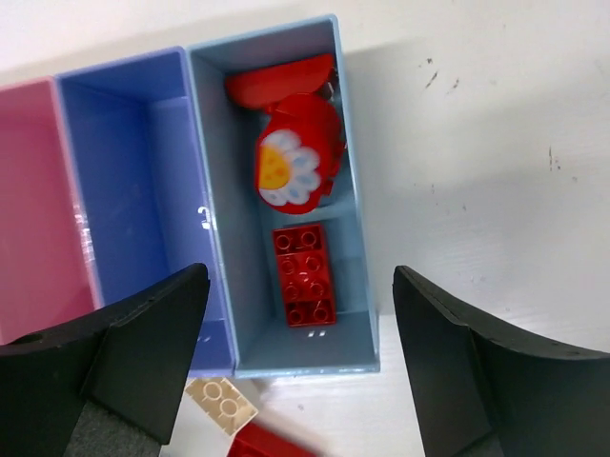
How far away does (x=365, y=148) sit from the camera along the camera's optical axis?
239 mm

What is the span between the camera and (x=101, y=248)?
8.23 inches

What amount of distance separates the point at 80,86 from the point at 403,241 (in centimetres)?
20.7

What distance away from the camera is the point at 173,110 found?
0.26m

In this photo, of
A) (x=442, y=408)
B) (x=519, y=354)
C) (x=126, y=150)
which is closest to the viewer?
(x=519, y=354)

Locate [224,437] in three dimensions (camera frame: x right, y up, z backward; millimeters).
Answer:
(-67, -160, -280)

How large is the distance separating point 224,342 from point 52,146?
18.7 centimetres

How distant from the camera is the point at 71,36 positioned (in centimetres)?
26.4

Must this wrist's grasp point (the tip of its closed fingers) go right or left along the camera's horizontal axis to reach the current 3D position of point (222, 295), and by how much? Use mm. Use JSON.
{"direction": "left", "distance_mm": 41}

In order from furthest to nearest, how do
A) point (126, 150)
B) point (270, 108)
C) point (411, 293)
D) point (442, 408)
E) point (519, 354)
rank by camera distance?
point (126, 150) > point (270, 108) > point (411, 293) > point (442, 408) > point (519, 354)

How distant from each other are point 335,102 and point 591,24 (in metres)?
0.15

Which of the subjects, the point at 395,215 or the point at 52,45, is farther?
the point at 52,45

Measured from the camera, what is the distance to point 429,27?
0.23 m

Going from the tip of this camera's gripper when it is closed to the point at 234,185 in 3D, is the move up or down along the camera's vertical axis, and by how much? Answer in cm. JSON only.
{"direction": "up", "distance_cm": 4.2}

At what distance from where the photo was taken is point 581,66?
0.21m

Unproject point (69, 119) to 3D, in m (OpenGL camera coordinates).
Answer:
(-0.127, 0.055, -0.192)

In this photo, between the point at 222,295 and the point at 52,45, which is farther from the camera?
the point at 52,45

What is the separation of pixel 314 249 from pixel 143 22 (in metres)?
0.20

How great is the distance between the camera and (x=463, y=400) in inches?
3.13

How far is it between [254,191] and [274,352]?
0.324 ft

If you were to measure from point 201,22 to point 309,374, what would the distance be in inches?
9.07

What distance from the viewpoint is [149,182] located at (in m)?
0.26

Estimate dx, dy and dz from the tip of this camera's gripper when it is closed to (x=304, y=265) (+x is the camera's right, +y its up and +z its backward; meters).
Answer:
(0.000, -0.005, -0.081)

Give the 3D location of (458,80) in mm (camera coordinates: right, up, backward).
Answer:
(88, 88, -225)

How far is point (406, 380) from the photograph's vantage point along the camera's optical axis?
252 mm

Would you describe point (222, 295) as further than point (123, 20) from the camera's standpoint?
No

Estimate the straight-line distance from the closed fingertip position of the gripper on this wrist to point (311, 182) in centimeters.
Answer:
6.6
